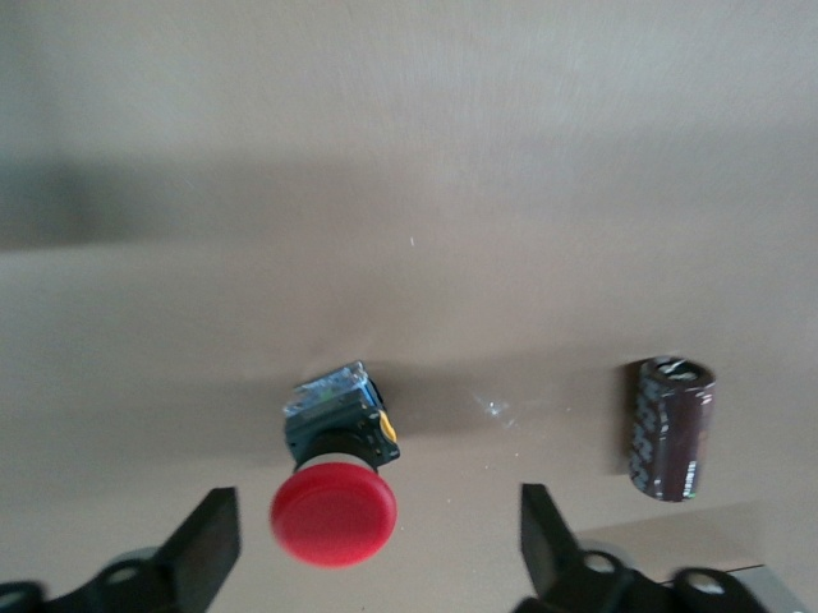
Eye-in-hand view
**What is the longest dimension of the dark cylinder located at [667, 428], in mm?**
66 millimetres.

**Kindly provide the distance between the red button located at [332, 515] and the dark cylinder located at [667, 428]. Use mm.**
152 millimetres.

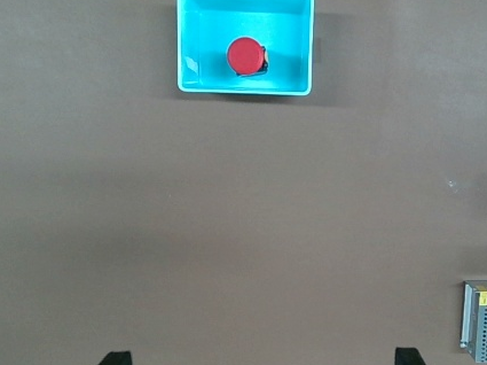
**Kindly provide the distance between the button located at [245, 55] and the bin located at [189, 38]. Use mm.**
79 millimetres.

